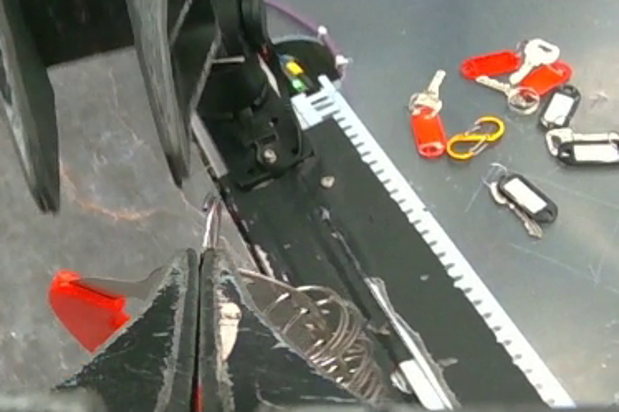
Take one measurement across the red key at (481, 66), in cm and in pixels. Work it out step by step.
Physical size ≈ 5.0 cm
Edge pixels: (460, 71), (520, 58)
Apparent size = √((520 − 460)² + (71 − 58)²) = 61 px
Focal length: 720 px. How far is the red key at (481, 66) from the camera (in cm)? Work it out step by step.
Distance from the camera = focal length × physical size / apparent size = 720 × 5.0 / 61 = 59.0 cm
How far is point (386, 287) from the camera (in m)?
0.503
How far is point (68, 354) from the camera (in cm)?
53.2
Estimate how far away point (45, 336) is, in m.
0.547
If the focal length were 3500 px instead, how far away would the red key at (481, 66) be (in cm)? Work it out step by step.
Distance from the camera = focal length × physical size / apparent size = 3500 × 5.0 / 61 = 286.9 cm
